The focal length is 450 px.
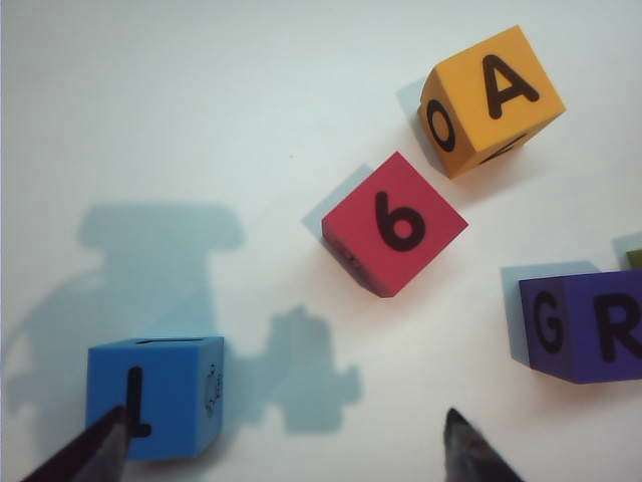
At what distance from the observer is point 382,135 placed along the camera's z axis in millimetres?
275

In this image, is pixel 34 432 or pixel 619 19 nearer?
pixel 34 432

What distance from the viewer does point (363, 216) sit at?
0.711 ft

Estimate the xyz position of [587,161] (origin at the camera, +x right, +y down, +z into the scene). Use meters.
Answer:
(0.154, -0.049, 0.274)

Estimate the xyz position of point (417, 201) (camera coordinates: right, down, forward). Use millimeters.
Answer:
(42, -20, 218)

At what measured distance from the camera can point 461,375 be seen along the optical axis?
0.26 m

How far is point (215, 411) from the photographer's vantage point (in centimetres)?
23.8

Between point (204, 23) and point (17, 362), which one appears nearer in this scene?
point (17, 362)

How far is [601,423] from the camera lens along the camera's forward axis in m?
0.26

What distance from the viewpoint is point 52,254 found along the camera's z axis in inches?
10.39

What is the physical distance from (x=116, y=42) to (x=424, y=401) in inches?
11.04

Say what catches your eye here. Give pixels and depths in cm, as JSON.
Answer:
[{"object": "blue block", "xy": [155, 394], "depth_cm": 20.6}]

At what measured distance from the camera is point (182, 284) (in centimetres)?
26.3

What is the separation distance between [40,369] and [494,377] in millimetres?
255

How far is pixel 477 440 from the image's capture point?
86 mm

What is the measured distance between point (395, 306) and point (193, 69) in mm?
187

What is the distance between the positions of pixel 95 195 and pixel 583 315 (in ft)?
0.88

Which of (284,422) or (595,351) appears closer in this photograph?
(595,351)
